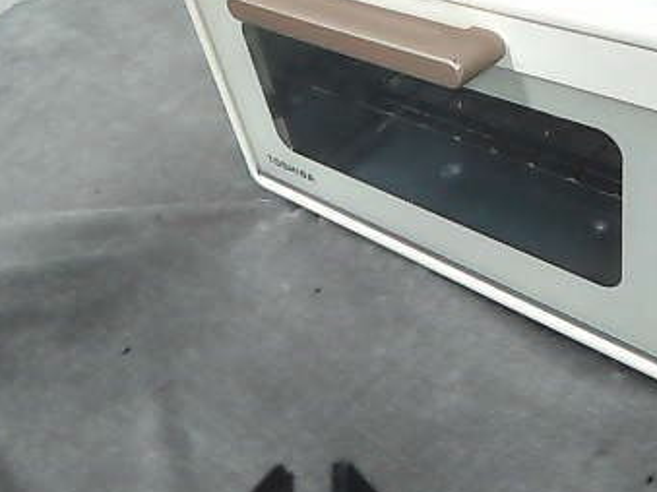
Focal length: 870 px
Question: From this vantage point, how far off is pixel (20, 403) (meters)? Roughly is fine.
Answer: roughly 0.51 m

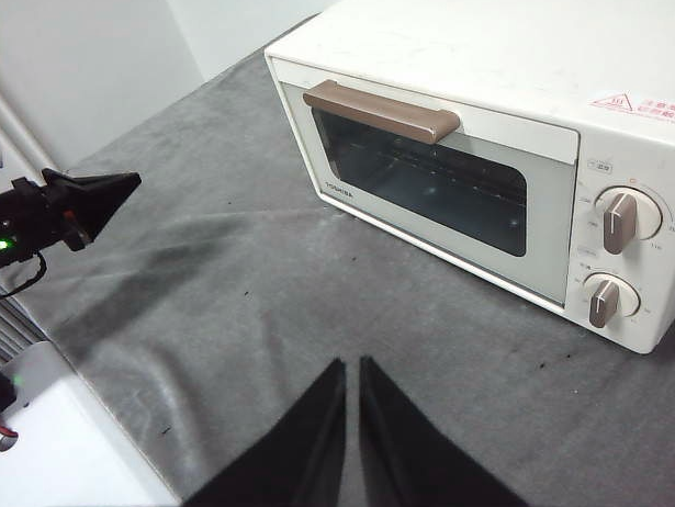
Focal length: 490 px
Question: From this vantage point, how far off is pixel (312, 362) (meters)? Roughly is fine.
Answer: roughly 0.45 m

